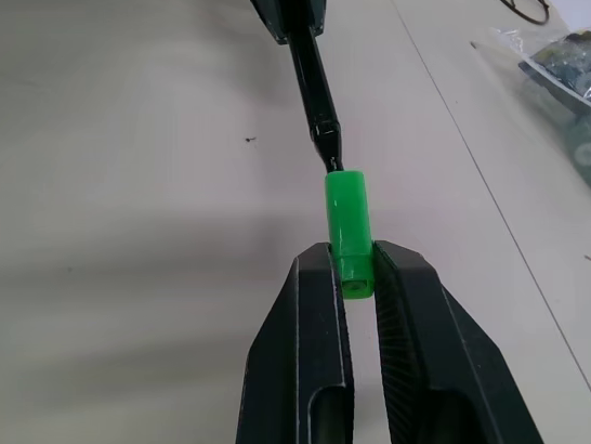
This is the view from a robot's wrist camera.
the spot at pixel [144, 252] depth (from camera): 0.166 m
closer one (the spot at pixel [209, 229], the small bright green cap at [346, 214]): the small bright green cap at [346, 214]
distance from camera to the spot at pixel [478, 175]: 0.330 m
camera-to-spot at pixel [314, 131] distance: 0.131 m
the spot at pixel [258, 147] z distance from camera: 0.224 m
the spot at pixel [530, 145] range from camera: 0.394 m
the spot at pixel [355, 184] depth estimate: 0.107 m
